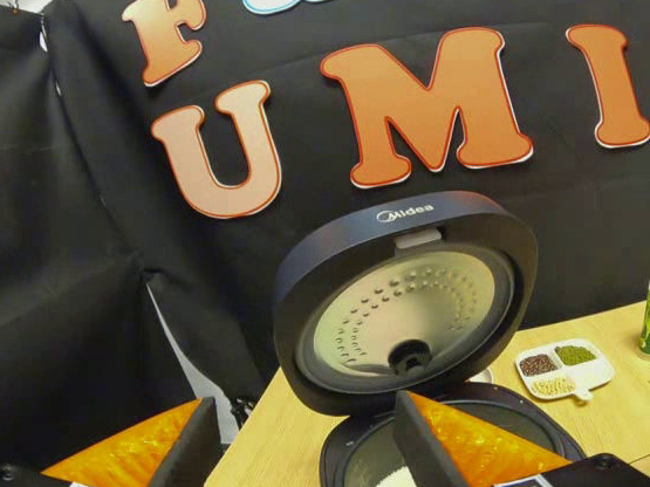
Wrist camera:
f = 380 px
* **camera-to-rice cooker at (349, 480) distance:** 28.9 cm.
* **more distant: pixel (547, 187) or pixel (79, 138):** Pixel (79, 138).
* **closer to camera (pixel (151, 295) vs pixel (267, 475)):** Pixel (267, 475).
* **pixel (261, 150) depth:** 74.8 cm.
